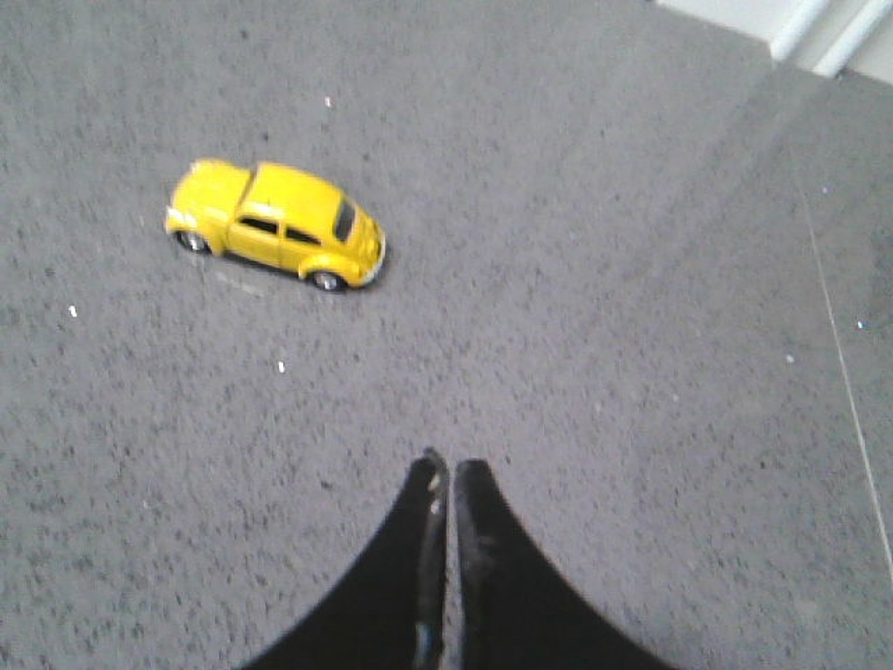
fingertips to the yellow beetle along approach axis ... 232 mm.
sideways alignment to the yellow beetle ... Left: 83 mm.
